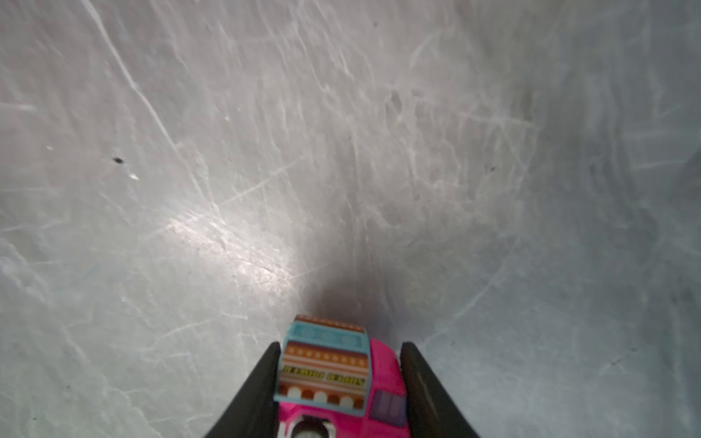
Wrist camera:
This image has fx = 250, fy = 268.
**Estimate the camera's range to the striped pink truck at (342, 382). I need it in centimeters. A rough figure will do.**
8 cm

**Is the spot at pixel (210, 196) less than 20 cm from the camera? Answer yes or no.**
yes

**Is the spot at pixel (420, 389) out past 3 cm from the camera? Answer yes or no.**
yes

